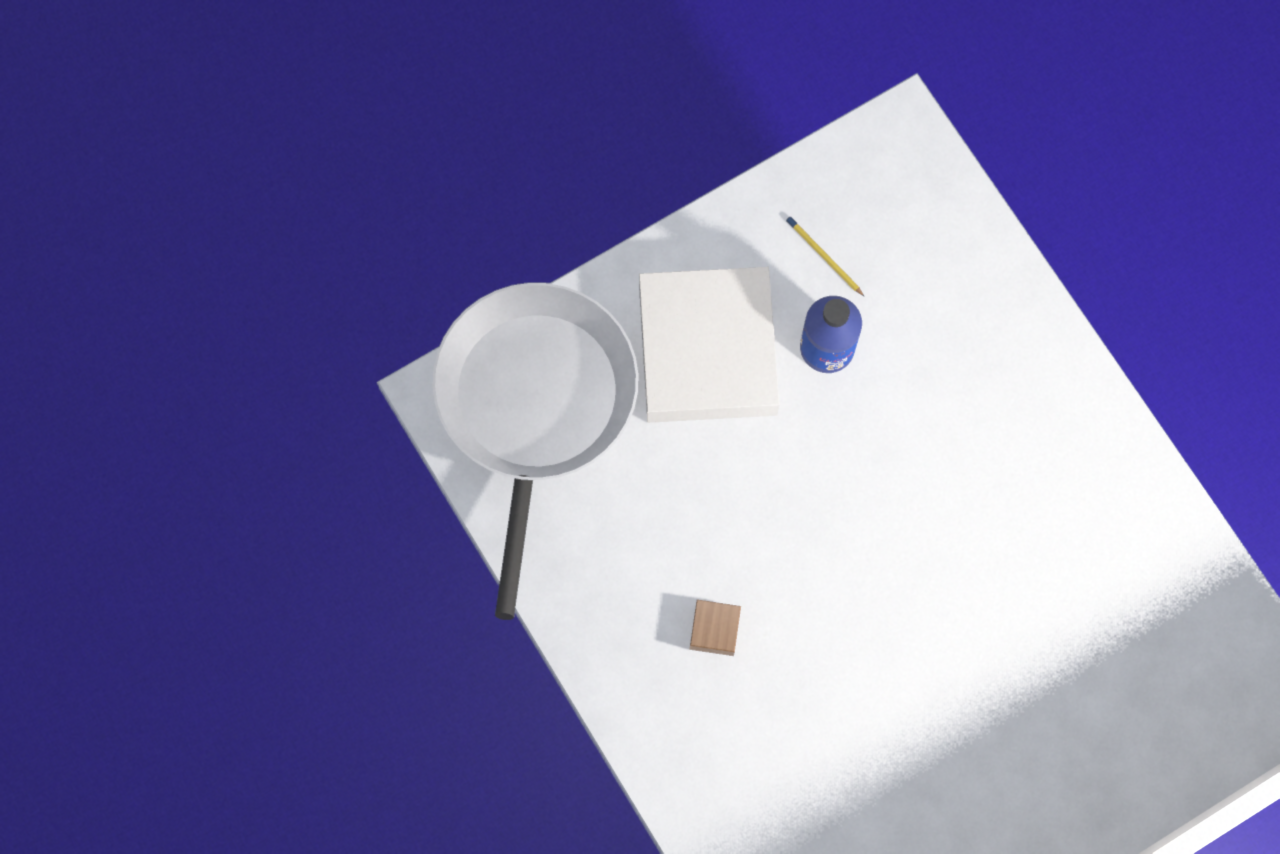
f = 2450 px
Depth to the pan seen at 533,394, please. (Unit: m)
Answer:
approximately 2.88 m
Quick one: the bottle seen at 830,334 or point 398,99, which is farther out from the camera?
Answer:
point 398,99
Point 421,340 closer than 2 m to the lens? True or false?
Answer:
false
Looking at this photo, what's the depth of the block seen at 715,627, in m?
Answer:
approximately 2.79 m
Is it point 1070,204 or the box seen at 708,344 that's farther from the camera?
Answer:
point 1070,204
